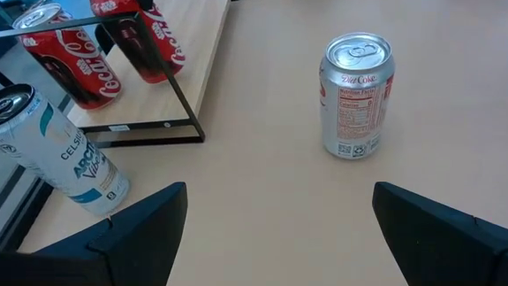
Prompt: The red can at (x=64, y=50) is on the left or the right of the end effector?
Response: Left.

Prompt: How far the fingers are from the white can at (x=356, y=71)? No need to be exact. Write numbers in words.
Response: Seventeen centimetres.

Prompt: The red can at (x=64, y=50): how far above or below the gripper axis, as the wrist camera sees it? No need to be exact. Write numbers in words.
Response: Five centimetres up.

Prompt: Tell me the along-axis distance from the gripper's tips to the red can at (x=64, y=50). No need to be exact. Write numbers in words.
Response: Twenty-five centimetres.

